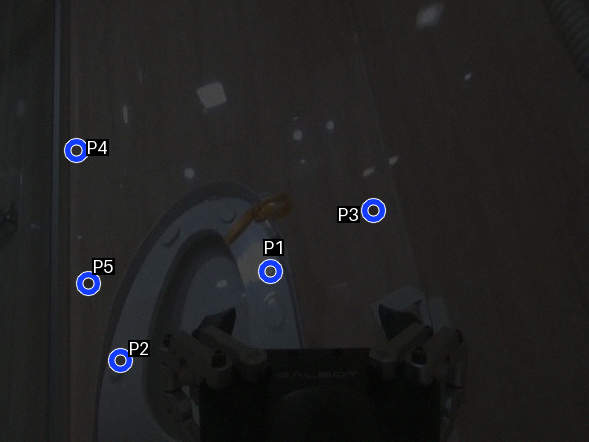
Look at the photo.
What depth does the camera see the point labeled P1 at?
21.5 inches.
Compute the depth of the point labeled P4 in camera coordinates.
42.1 inches.
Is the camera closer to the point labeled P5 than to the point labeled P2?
No.
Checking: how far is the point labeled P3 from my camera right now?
35.2 inches.
